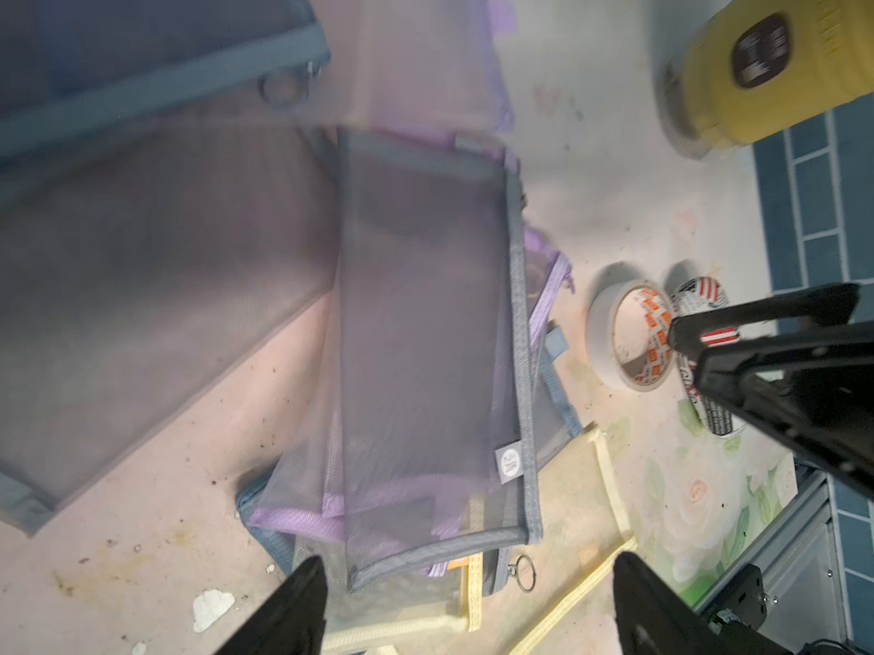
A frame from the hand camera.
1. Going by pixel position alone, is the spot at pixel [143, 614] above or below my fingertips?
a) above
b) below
b
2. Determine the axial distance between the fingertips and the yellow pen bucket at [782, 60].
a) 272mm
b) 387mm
a
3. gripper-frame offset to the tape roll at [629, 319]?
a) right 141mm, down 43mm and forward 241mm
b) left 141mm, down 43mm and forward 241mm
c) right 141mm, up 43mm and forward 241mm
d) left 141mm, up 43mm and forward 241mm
a
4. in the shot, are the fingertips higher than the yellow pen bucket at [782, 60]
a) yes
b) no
b
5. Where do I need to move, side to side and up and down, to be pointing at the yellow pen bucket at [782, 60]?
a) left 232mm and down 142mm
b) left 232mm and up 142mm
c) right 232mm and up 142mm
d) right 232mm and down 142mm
c
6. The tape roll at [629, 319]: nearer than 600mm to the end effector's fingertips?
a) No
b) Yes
b
